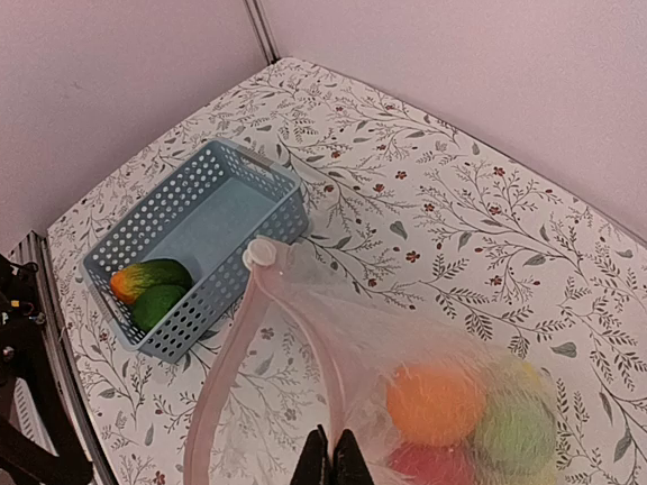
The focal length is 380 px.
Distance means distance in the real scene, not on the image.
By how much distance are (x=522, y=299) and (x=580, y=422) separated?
0.515 feet

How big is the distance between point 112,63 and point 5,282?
48.7 cm

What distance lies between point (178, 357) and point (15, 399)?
35.9 centimetres

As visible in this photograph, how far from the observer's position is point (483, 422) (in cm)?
30.1

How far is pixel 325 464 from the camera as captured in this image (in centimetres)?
7.5

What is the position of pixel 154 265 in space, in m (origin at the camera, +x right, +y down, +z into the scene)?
(-0.230, 0.031, 0.486)

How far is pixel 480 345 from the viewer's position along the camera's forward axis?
373 millimetres

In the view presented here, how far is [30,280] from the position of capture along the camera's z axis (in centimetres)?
59.9

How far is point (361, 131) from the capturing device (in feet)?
2.05

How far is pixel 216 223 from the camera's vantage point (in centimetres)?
57.0

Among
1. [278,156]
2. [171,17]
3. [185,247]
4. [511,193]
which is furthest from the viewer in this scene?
[171,17]

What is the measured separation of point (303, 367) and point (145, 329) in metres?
0.20

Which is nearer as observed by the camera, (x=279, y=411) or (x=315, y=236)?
(x=279, y=411)

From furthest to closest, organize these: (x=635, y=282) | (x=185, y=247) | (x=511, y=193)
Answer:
(x=185, y=247) → (x=511, y=193) → (x=635, y=282)

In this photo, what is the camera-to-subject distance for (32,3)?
0.47 m

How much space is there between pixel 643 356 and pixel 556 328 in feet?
0.39

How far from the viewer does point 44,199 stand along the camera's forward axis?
27.67 inches

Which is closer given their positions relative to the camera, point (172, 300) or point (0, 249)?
point (172, 300)

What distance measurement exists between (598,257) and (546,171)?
0.523 feet

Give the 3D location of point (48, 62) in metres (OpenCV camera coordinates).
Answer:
(-0.543, -0.358, 0.564)

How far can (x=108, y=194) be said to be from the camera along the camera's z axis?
2.314 feet

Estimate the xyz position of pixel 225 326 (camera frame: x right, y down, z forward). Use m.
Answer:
(-0.124, 0.106, 0.466)

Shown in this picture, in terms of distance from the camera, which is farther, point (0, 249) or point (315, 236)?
point (0, 249)
